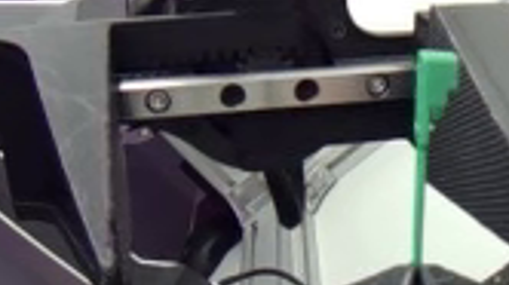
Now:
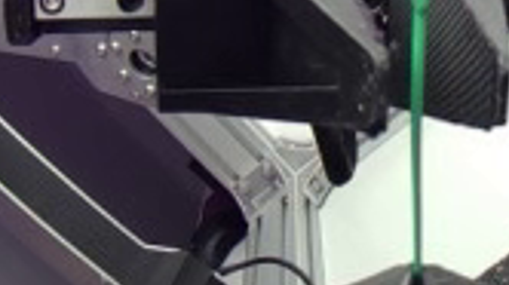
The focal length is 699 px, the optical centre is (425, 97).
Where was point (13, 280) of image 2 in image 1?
[4, 280]
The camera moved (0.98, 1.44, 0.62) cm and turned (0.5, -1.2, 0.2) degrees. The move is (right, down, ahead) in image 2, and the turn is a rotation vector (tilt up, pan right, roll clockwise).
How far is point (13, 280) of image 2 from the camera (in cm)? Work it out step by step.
In image 1: (4, 280)
Lens distortion: too large to triangulate
Depth by eye ≈ 149.7 cm
